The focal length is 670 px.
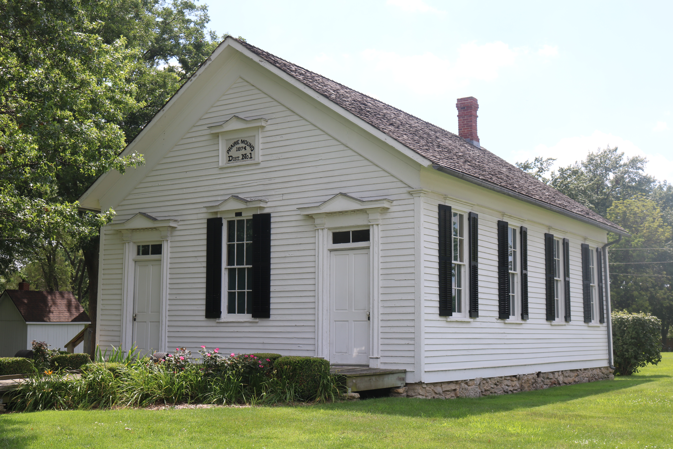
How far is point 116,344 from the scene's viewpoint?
14.7 metres

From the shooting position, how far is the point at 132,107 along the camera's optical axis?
51.8 ft

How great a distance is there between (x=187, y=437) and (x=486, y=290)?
294 inches

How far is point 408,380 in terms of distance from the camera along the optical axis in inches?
435

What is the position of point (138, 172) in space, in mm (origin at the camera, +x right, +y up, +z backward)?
(-4478, 1176, -15109)

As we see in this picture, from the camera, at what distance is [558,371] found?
16.0 metres

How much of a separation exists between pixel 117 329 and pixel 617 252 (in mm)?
46706

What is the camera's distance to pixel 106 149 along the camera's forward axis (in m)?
13.7

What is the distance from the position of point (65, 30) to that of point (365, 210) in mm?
6001

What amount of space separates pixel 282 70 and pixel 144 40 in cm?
1109

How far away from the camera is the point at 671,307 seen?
2085 inches

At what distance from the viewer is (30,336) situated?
83.8ft

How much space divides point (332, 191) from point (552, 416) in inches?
212

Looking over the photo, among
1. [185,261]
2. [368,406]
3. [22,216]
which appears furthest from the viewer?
[185,261]

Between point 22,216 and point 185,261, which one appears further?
point 185,261

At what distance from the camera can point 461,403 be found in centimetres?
1073

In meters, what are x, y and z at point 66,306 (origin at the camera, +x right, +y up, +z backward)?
(-11.15, -3.40, -27.53)

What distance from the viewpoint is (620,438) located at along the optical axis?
7.77 m

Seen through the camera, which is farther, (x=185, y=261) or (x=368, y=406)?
(x=185, y=261)

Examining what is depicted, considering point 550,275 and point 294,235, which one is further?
point 550,275

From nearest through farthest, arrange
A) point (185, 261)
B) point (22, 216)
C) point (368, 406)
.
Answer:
1. point (368, 406)
2. point (22, 216)
3. point (185, 261)

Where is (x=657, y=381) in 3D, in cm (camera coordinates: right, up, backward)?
(842, -412, -1750)

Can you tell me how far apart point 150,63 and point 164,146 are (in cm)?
1096
